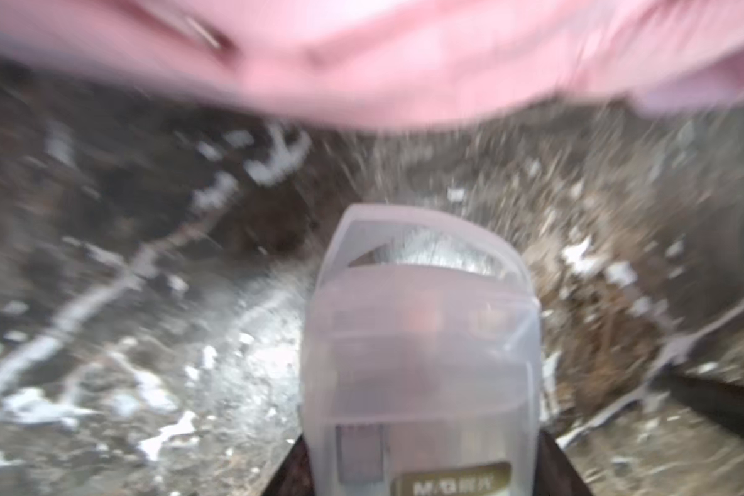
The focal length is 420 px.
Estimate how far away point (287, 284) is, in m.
0.14
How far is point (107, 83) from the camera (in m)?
0.12
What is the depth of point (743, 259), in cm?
19.8
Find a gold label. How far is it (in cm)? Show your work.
Pixel: (454, 485)
Opposite edges: (391, 493), (510, 478)
Size in the image = √((510 − 391)² + (493 − 478)²) = 120 px
Real size ≈ 2.1 cm
Depth = focal length × real size / size in the image = 420 × 2.1 / 120 = 7.3 cm
